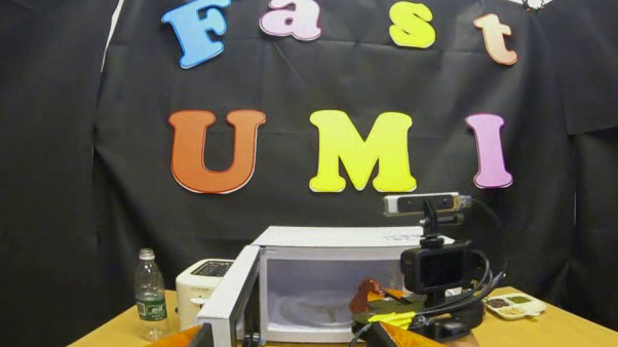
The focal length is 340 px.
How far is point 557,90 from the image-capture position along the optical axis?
3.322ft

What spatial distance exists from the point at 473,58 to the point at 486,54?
7.1 centimetres

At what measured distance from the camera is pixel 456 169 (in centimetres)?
98.9

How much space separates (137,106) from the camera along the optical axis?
93.9cm

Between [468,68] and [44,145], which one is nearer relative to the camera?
[44,145]

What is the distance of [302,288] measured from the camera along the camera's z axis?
1.892 feet

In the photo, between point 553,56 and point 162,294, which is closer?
point 162,294

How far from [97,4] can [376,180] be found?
1.189 metres

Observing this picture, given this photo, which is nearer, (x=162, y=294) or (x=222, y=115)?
(x=162, y=294)

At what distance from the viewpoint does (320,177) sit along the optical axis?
993 mm

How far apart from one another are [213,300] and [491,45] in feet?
4.343

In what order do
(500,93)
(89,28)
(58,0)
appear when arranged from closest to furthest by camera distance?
1. (58,0)
2. (89,28)
3. (500,93)

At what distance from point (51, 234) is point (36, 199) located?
122mm

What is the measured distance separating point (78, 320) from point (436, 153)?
50.94 inches

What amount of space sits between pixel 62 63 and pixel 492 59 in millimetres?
1486

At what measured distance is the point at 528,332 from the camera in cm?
52.1

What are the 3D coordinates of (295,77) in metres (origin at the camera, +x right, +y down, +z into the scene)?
(-0.044, -0.357, 1.032)

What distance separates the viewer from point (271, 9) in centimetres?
105.6

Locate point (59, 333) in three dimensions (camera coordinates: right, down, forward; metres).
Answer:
(-0.736, 0.529, 0.645)

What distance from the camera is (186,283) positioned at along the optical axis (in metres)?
0.547

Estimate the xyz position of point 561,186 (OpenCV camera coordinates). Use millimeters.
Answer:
(948, 44, 968)

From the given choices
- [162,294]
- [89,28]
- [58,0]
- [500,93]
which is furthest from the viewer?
[500,93]

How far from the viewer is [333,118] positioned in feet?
3.341
